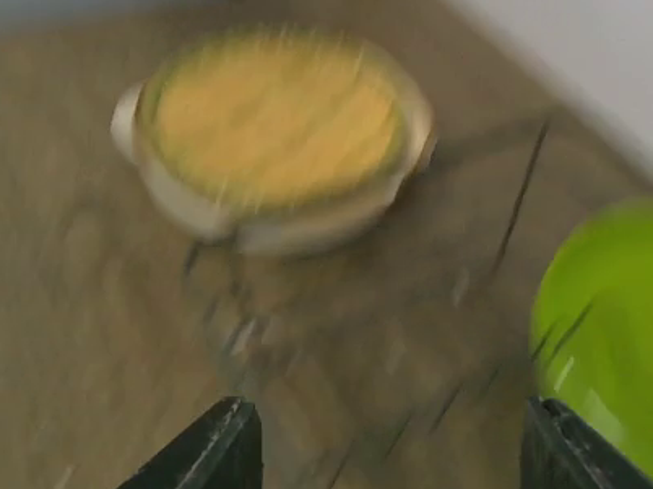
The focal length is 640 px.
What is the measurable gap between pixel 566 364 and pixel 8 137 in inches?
15.54

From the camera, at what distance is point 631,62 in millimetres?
503

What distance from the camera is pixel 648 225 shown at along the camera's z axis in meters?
0.31

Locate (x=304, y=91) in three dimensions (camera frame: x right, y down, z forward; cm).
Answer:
(-1.6, -11.3, 46.6)

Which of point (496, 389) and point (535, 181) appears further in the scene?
point (535, 181)

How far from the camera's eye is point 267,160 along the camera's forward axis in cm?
42.0

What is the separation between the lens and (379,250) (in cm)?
42.6

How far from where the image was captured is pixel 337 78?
47.1 centimetres

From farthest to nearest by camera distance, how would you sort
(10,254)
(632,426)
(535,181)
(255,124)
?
(535,181)
(255,124)
(10,254)
(632,426)

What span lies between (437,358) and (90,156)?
27.3cm

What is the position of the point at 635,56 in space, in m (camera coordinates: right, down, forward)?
(0.257, -0.156, 0.496)

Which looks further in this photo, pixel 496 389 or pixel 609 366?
pixel 496 389

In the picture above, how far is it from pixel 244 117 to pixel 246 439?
376mm

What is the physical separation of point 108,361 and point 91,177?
140 mm

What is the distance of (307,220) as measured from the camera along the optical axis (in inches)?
15.12

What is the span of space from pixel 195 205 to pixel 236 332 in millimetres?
80

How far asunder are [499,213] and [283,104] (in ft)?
0.58

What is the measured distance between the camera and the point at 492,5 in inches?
24.11

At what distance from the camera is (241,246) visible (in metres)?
0.41

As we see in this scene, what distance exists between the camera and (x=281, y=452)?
33.5 centimetres

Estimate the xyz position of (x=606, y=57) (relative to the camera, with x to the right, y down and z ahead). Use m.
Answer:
(0.243, -0.162, 0.522)

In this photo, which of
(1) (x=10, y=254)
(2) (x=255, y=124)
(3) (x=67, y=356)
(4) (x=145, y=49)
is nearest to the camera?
(3) (x=67, y=356)

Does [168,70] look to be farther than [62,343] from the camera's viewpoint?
Yes
